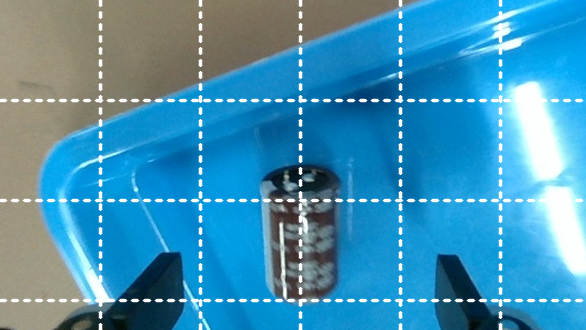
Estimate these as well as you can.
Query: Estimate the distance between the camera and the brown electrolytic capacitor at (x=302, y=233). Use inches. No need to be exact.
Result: 6
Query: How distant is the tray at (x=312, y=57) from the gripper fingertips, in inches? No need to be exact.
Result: 3
